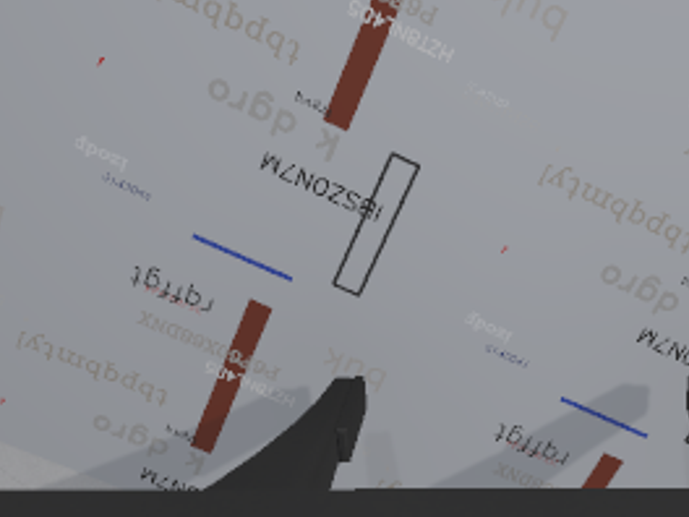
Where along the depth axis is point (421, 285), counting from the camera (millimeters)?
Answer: around 145 mm
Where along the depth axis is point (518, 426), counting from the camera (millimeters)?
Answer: around 152 mm
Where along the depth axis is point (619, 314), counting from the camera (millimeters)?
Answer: around 138 mm
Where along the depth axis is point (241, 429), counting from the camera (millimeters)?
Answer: around 166 mm
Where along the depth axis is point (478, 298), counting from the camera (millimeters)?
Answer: around 143 mm
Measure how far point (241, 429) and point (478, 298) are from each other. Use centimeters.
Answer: around 5.6 cm
